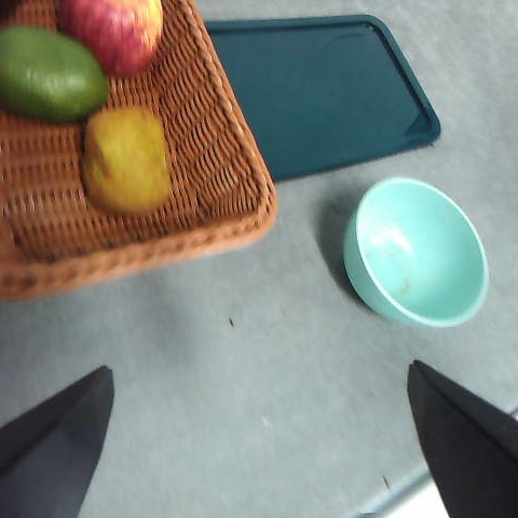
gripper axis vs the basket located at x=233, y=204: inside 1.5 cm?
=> no
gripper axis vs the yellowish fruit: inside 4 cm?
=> no
